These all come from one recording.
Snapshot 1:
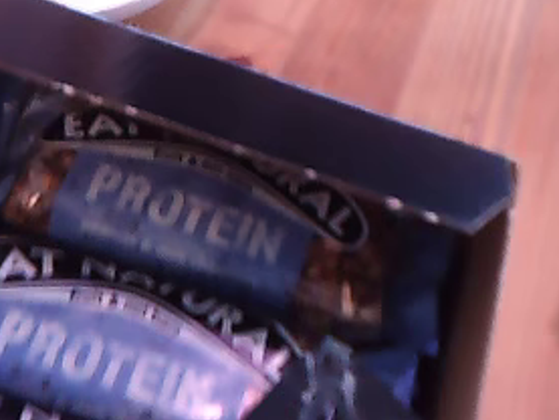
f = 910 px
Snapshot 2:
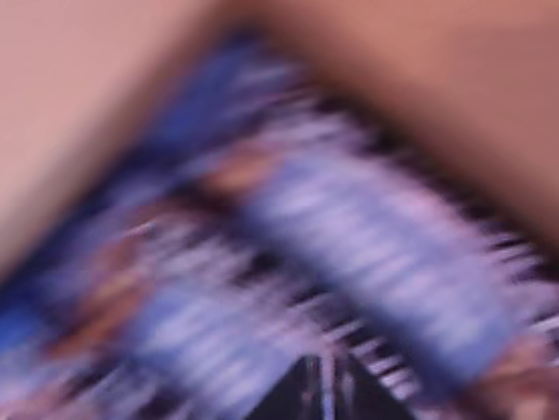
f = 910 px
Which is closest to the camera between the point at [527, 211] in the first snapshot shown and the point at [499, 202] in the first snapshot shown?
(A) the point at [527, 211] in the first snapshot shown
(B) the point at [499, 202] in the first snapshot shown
B
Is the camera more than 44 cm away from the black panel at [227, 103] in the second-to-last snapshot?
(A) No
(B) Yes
A
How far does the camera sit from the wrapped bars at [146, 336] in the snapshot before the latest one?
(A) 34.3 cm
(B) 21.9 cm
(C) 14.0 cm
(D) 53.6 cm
B
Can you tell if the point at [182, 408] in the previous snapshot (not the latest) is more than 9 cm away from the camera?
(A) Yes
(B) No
A
